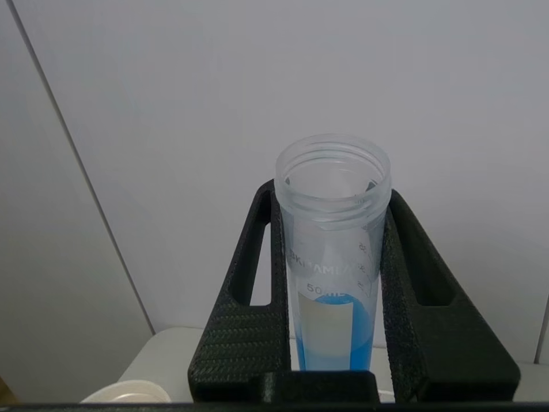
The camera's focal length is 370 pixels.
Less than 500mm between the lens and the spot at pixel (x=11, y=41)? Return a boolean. true
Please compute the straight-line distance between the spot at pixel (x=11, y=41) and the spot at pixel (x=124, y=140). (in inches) 4.6in
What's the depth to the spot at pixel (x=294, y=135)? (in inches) 11.0in
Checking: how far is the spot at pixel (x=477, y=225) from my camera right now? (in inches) 10.5in
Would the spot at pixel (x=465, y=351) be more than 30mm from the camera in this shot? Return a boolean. true
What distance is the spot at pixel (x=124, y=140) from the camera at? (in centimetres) 33.2cm
